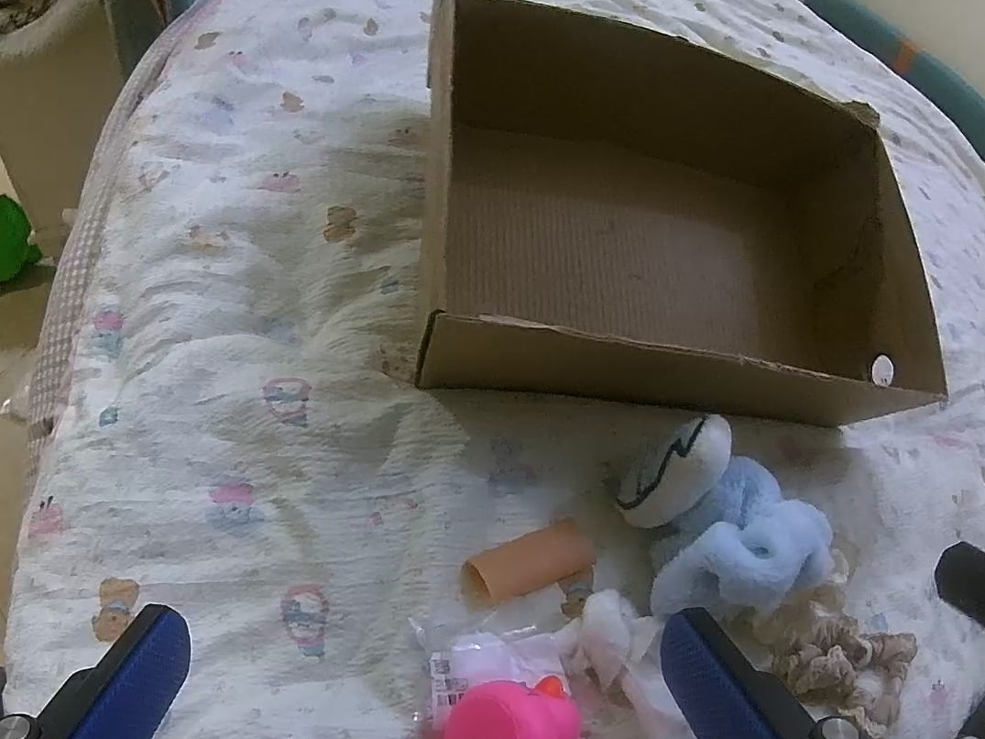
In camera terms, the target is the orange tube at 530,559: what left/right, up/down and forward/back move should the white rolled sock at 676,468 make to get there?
5.4 cm to the left, then 3.7 cm down, then 2.0 cm forward.

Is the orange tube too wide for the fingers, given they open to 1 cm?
Yes.

